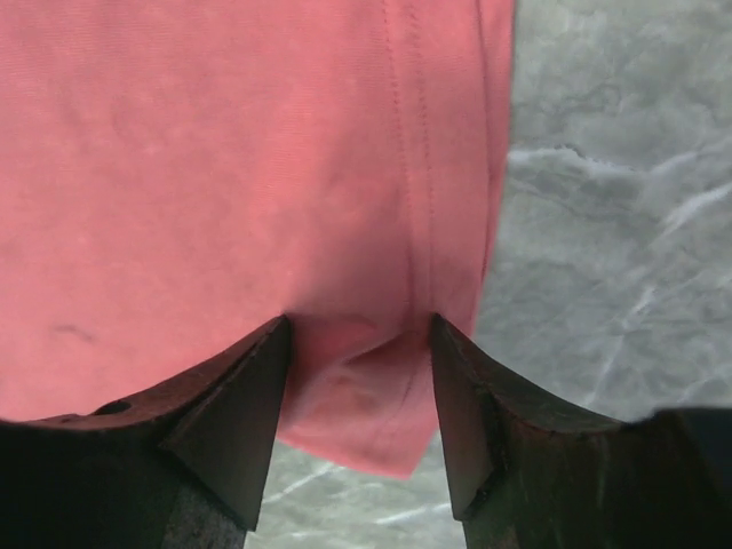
Please report the distance between the lens and point x=428, y=355. Measure in cm.
15.2
Assess if point x=133, y=276 is at a larger distance from the camera than point x=434, y=93. Reply YES or NO.
YES
Point x=434, y=93 and point x=173, y=236: distance, in cm?
8.7
Which is nearest the camera out of point x=636, y=479 and point x=173, y=236?
point x=636, y=479
please estimate depth for point x=474, y=118
Measure in cm.
11.5
What's the 3D distance point x=428, y=355 to point x=474, y=118, in cm?
7.8
From the camera, how far is point x=219, y=303, in cm?
14.9
